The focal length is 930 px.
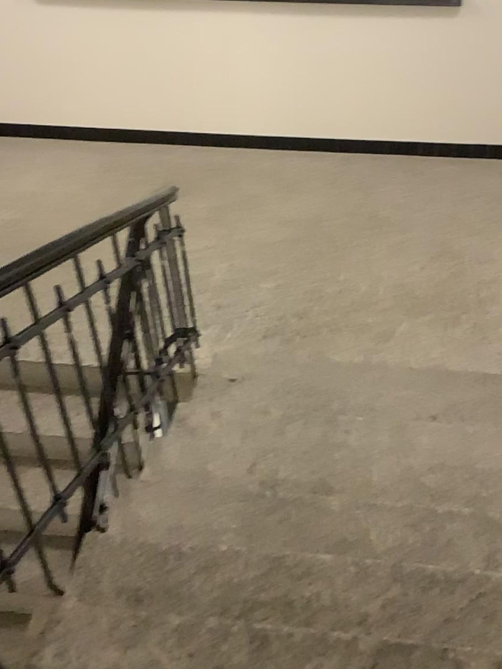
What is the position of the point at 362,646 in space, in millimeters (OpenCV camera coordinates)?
(256, 712, 2169)

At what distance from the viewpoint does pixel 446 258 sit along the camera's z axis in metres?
4.83

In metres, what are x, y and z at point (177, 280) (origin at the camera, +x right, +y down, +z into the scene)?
(-0.29, -0.21, 3.66)

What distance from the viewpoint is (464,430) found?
3.43 metres

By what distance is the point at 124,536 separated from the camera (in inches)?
103

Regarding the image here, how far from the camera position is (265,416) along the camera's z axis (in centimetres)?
355

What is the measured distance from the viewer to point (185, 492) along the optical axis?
2.93m

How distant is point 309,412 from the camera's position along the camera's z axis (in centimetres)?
359

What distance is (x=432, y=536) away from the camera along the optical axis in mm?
2651

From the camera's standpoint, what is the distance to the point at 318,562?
8.26 feet

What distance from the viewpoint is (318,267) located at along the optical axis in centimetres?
482
